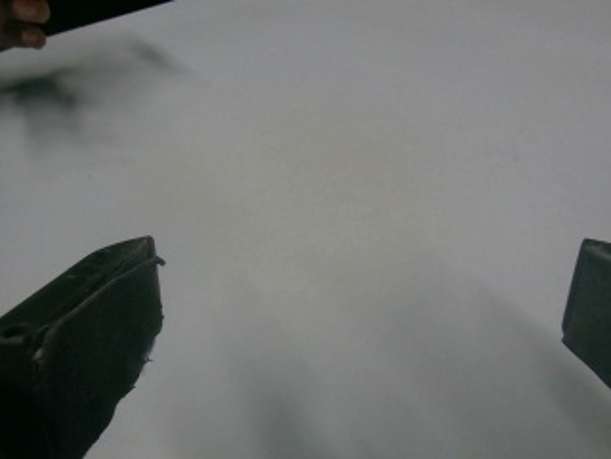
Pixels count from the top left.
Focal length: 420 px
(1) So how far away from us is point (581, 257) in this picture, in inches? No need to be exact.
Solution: 3
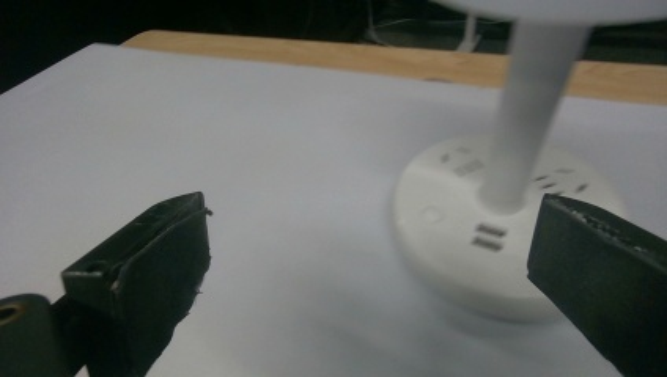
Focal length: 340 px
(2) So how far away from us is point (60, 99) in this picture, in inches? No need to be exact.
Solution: 17
